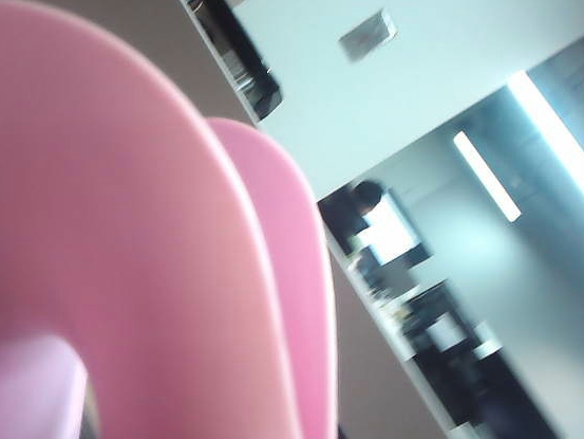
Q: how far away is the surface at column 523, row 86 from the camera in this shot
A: about 296.0 centimeters
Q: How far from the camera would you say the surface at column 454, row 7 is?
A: about 161.7 centimeters
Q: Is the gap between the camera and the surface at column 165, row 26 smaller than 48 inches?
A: yep
